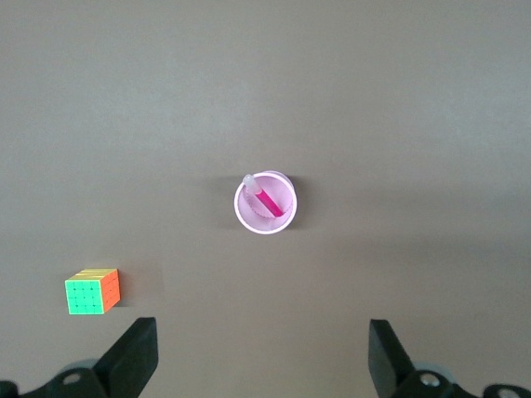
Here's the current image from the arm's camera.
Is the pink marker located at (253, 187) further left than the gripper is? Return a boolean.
true
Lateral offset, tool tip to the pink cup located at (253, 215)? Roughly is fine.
4 centimeters left
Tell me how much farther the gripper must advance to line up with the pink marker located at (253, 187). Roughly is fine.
approximately 36 centimeters
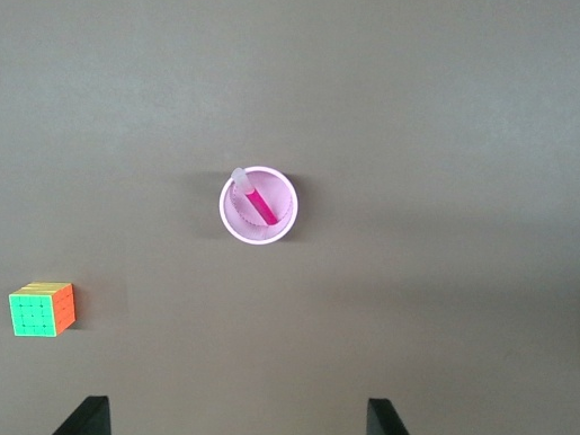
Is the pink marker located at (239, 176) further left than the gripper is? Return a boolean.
true
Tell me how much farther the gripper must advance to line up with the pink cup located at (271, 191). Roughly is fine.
approximately 43 centimeters
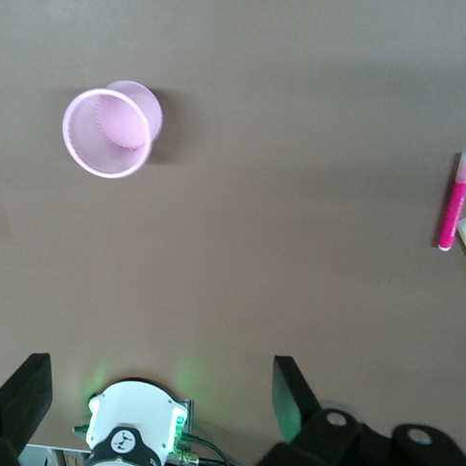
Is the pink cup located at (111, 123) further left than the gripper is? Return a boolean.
true
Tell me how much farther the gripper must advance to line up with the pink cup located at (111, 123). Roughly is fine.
approximately 32 centimeters
